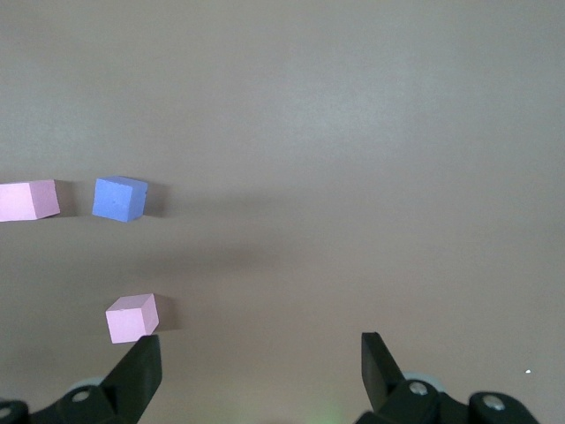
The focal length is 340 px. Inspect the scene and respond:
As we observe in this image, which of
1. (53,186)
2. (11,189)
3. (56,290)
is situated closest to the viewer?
(11,189)

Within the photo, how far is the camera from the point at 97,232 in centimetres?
60.6

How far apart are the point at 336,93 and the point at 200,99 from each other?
0.22m

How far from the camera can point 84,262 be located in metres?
0.62

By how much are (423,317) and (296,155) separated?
0.38m

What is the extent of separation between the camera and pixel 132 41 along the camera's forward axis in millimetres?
544

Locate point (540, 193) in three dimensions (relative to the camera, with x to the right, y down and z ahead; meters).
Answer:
(0.443, -0.034, 0.585)

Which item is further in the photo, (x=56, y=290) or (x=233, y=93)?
(x=56, y=290)

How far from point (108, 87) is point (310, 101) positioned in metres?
0.33

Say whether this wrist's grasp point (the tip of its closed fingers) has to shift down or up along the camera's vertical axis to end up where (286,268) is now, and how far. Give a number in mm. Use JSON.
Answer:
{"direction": "down", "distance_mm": 40}

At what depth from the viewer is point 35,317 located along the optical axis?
63.5cm

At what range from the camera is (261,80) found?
0.56 m

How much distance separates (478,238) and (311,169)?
32.1 cm

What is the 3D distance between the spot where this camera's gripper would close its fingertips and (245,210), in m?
0.44

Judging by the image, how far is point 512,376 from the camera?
0.65 meters

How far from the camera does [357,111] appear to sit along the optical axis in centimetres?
56.3

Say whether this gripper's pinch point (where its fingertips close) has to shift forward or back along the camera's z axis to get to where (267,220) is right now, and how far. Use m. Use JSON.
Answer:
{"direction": "forward", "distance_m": 0.436}

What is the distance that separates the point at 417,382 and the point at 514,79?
61.7cm

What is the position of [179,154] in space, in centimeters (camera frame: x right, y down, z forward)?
(-17.8, -10.1, 57.9)

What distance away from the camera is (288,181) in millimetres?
586

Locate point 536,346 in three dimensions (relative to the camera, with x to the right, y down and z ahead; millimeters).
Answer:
(476, 252, 641)

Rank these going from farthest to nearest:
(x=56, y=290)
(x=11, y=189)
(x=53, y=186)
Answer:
1. (x=56, y=290)
2. (x=53, y=186)
3. (x=11, y=189)

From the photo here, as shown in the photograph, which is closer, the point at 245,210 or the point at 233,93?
the point at 233,93

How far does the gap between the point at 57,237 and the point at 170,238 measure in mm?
205

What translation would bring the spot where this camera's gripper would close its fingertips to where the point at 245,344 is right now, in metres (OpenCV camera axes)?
(-0.063, 0.187, 0.481)

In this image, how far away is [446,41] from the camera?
54.0cm
